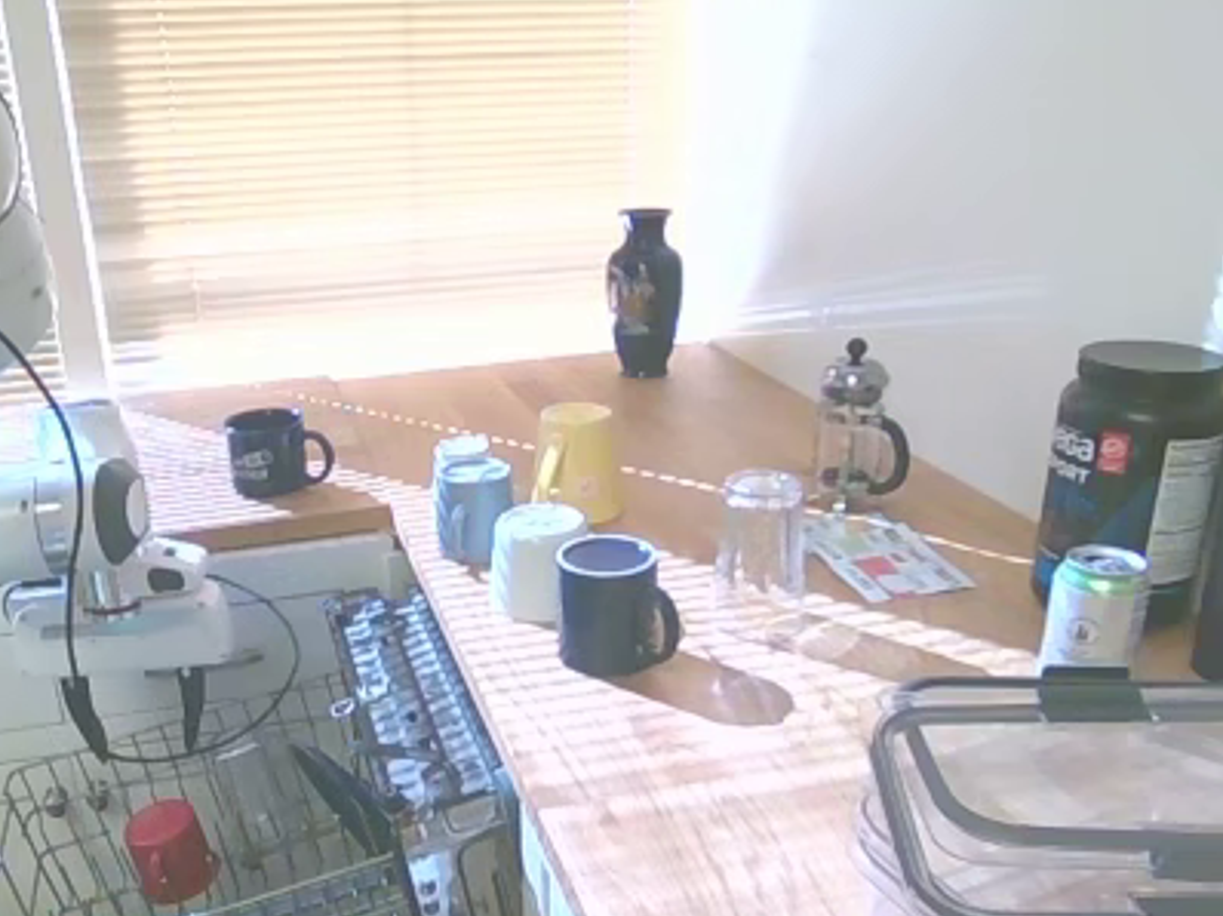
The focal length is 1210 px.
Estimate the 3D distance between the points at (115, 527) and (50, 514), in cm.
5.0
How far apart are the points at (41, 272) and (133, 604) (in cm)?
37.6
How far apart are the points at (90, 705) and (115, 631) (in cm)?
8.6
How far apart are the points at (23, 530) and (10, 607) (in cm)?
19.3
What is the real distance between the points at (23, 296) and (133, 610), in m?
0.375
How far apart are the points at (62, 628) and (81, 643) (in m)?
0.022
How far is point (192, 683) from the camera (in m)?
1.133
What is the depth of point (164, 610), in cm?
110.2
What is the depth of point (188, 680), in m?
1.131
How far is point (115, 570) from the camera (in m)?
1.063
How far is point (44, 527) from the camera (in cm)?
94.9
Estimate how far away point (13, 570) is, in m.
0.966
